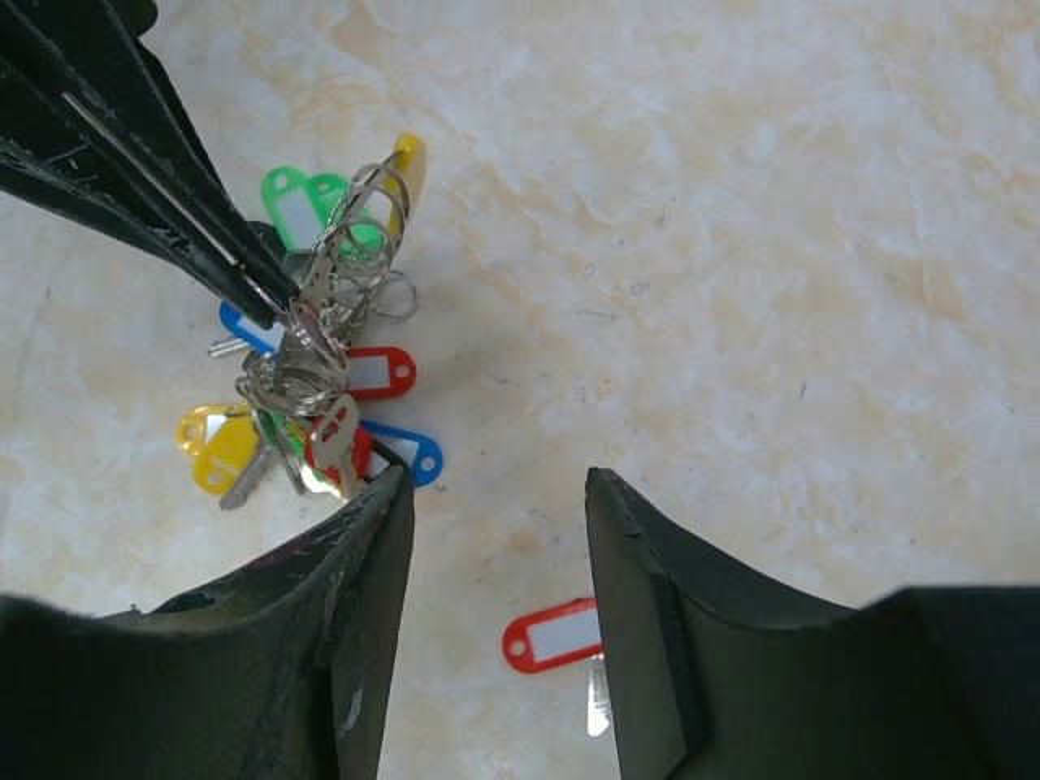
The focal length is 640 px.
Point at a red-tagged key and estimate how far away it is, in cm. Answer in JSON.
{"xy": [381, 369], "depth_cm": 27.6}
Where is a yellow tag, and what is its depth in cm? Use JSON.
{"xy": [229, 450], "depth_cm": 25.6}
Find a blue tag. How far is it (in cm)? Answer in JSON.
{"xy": [424, 455], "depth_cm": 27.0}
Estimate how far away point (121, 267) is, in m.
0.274
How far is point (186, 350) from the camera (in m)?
0.269
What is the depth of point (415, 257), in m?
0.292
